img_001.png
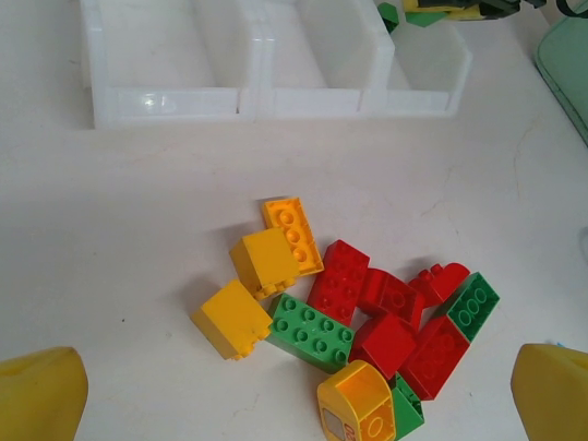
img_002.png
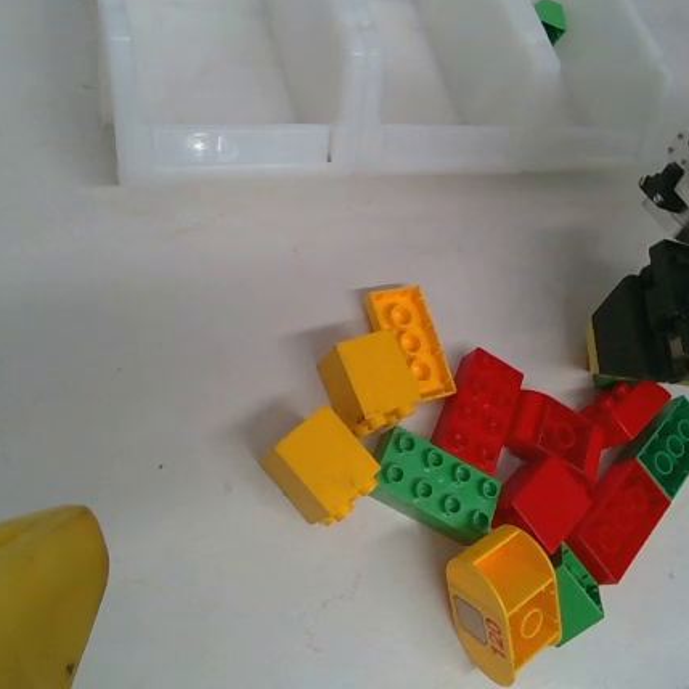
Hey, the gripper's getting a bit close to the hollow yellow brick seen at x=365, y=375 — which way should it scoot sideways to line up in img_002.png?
Left
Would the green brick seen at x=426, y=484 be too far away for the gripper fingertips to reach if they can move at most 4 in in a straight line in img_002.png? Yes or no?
Yes
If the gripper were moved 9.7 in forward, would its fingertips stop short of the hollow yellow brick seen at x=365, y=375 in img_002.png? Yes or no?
No
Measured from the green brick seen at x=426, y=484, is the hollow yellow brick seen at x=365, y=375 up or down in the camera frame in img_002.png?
Up
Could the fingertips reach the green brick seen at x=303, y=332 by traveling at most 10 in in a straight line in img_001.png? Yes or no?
Yes
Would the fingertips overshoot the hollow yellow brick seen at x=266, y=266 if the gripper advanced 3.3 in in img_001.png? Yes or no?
No
